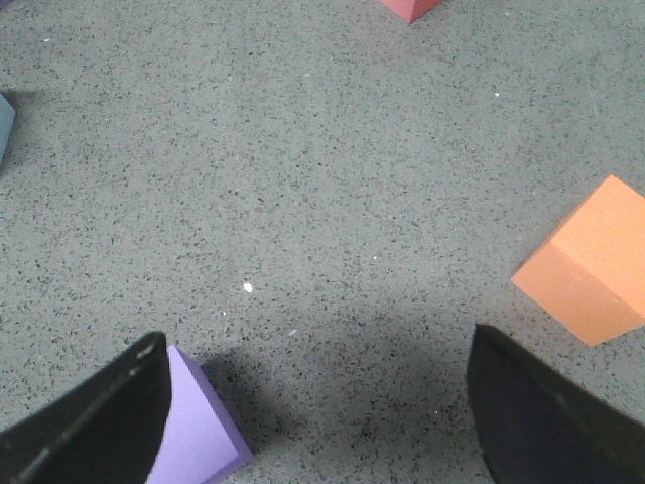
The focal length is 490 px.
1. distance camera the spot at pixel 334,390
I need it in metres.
0.287 metres.
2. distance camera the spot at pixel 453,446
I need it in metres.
0.277 metres.
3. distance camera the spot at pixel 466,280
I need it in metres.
0.317 metres.
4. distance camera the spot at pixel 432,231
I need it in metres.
0.331 metres.
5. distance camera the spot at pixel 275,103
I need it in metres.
0.372 metres.
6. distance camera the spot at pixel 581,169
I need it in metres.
0.353 metres.
